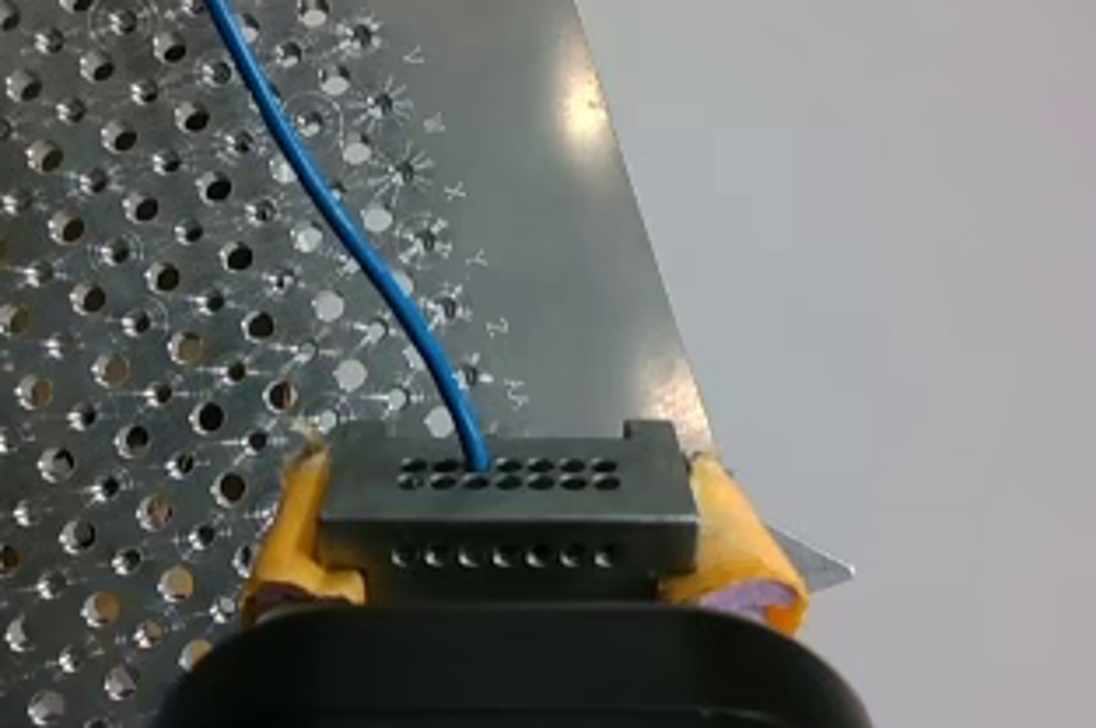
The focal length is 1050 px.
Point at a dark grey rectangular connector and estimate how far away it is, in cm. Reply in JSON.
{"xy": [565, 526], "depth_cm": 10.4}
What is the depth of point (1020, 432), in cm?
32.3
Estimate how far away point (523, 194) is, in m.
0.30
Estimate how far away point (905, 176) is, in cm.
32.2
